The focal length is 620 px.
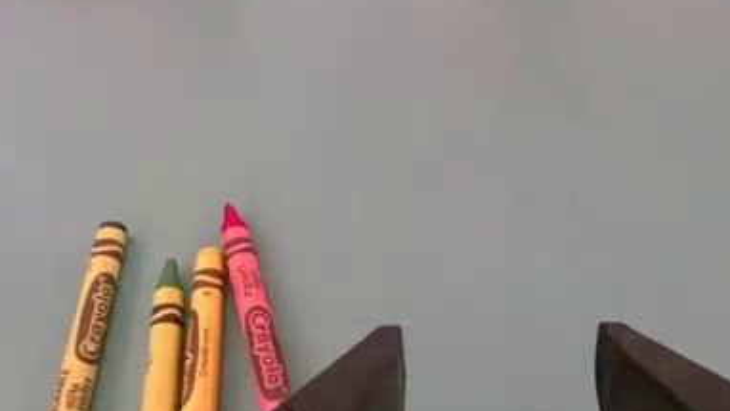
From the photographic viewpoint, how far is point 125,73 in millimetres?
263

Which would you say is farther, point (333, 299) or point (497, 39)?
point (497, 39)

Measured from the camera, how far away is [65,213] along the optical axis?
0.219 meters

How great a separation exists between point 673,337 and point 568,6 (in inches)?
5.64

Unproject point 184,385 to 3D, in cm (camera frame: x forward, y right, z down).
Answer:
(16.4, -4.6, 4.7)

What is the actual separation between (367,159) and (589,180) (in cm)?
7.2

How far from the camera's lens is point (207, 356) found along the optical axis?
16.6cm

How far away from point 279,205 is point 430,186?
4.8cm

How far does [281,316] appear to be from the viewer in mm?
176

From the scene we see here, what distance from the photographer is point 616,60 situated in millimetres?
215

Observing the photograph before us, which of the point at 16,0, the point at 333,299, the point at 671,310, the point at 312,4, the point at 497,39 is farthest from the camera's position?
the point at 16,0

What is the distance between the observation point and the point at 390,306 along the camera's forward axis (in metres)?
0.171

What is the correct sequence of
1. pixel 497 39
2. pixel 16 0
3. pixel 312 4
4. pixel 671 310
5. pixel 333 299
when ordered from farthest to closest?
pixel 16 0 → pixel 312 4 → pixel 497 39 → pixel 333 299 → pixel 671 310

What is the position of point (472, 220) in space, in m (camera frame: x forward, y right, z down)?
(0.184, 0.033, 0.005)

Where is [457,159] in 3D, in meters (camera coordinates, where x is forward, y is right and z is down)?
(0.200, 0.030, -0.015)

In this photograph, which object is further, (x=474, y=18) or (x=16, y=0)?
(x=16, y=0)

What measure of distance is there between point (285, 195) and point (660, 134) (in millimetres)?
122

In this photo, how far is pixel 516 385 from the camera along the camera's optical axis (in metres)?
0.149

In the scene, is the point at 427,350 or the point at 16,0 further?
the point at 16,0

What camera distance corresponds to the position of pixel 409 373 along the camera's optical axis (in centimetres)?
15.7

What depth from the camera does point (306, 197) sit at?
20.2 cm

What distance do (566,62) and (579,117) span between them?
2.8 centimetres

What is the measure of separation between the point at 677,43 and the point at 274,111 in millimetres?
147
